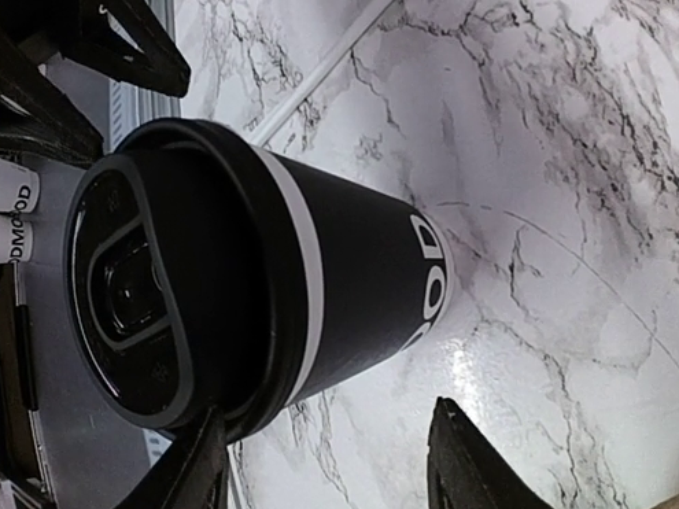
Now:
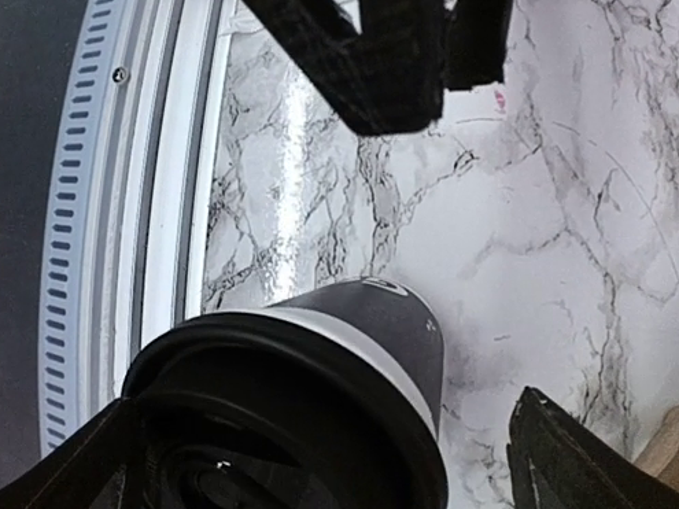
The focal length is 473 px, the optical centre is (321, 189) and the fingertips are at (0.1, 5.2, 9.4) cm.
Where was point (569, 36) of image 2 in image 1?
[431, 92]
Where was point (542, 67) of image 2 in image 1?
[412, 147]
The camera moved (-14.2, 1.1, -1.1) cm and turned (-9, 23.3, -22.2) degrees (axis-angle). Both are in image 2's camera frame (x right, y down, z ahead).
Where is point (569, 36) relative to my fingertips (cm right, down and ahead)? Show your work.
Match in image 1: (431, 92)
Lens distortion: too large to triangulate
Depth ≈ 21.1 cm
Right of the camera ≈ 12.7 cm
Down from the camera ≈ -7.8 cm
From the fingertips = (right, down, depth) - fingertips = (12.7, -7.8, 21.1) - (0.1, 5.2, 9.4) = (12.6, -13.0, 11.7) cm
Between the fingers? no
